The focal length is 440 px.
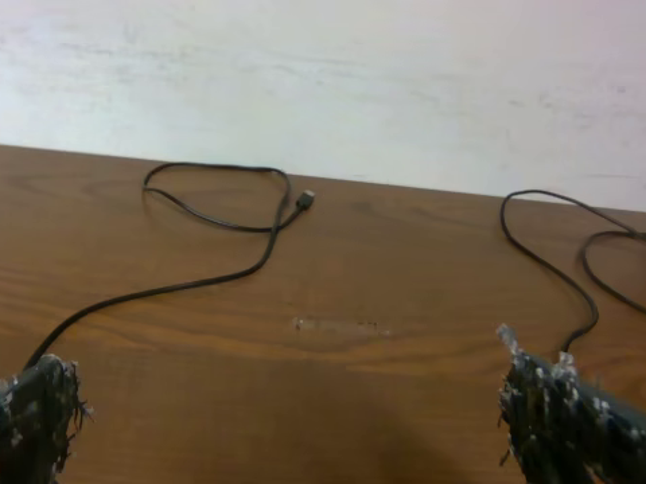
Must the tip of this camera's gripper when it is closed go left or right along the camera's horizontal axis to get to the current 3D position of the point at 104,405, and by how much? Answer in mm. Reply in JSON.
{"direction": "left", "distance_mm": 130}

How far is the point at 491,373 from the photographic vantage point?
0.349 metres

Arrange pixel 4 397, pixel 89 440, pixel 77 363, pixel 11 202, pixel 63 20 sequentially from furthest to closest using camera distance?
pixel 63 20, pixel 11 202, pixel 77 363, pixel 89 440, pixel 4 397

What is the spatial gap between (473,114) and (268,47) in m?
0.278

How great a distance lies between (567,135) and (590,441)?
63.2 cm

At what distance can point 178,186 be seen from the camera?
0.539 meters

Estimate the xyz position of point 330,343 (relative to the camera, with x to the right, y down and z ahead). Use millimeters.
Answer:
(5, 80, 347)

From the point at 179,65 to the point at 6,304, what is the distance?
35.4 cm

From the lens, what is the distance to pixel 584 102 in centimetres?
59.0

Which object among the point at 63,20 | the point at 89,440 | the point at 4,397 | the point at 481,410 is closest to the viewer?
the point at 4,397

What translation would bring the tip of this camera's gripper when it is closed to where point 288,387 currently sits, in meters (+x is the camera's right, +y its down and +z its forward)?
(-0.014, 0.067, 0.210)

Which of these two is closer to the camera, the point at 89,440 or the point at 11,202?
the point at 89,440

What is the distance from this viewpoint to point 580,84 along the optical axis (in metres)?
0.578

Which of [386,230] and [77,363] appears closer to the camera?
[77,363]

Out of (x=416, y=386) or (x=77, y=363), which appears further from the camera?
(x=416, y=386)

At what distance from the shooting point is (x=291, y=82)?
1.819 feet

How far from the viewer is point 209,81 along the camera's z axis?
547 millimetres

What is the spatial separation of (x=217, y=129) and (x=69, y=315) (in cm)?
33.5

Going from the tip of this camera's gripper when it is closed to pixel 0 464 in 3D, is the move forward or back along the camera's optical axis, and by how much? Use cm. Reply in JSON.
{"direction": "back", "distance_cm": 2.2}

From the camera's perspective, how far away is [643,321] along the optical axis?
43.9 centimetres

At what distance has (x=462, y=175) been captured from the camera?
63.3 cm

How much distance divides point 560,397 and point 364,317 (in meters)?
0.302

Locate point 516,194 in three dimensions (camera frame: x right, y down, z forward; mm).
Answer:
(273, -68, 651)

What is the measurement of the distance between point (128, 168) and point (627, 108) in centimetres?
65.3

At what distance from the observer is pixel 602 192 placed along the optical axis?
2.154ft

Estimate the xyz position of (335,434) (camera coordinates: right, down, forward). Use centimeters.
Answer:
(0.7, 12.2, 27.9)

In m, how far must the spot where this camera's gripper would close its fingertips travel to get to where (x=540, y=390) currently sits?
0.052
